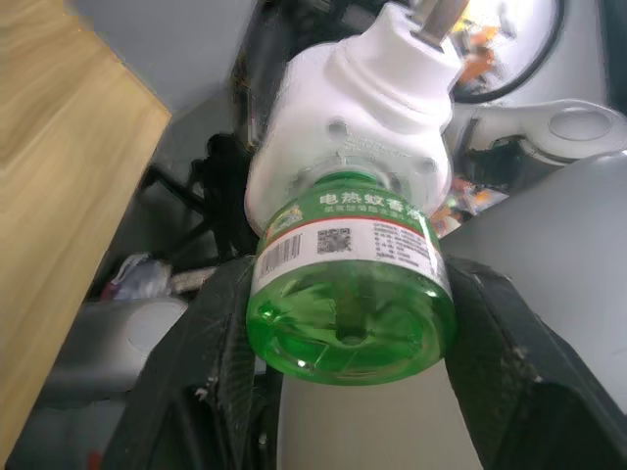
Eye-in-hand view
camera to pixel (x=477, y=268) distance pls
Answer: 8.0 cm
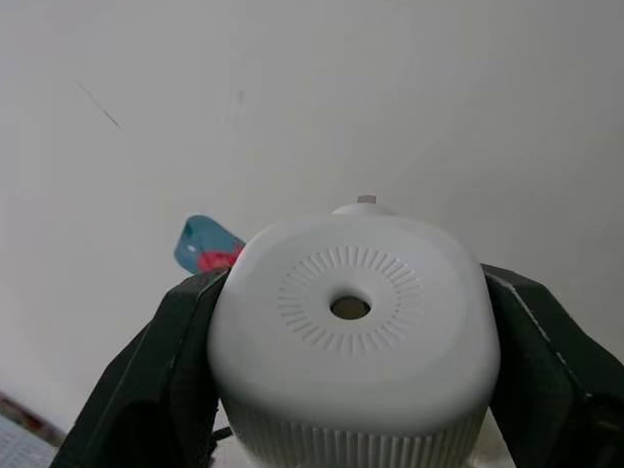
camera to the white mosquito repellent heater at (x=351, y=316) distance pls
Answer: 8.3 cm
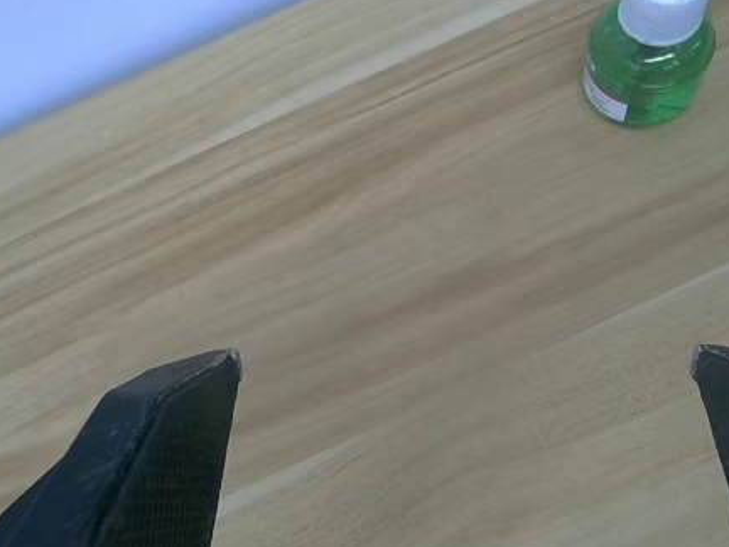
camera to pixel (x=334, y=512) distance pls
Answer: 22.0 cm
